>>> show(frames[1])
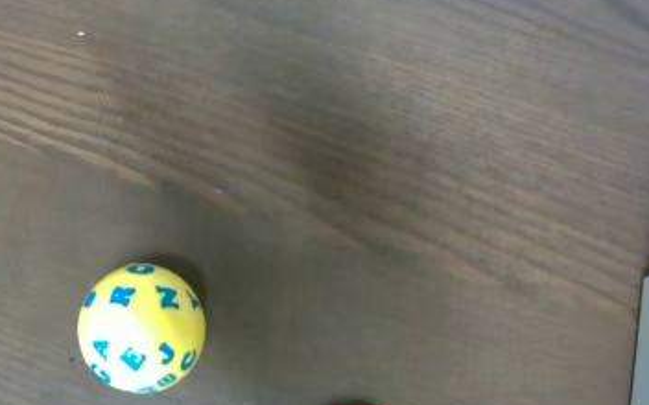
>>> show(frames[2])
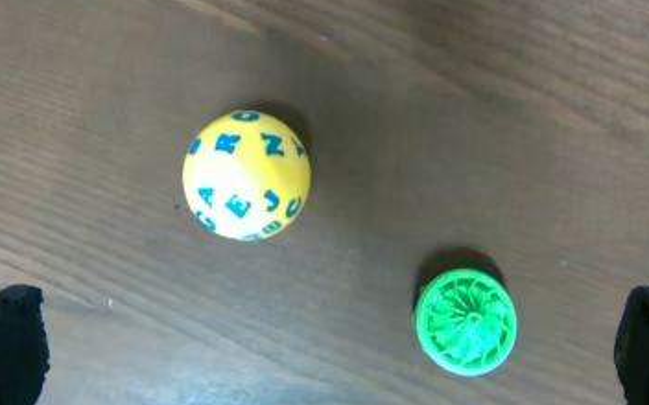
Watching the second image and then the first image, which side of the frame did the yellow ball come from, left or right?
right
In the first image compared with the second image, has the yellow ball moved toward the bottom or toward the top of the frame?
toward the bottom
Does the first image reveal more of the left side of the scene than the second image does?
no
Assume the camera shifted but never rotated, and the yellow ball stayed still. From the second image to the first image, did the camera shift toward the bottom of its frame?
no
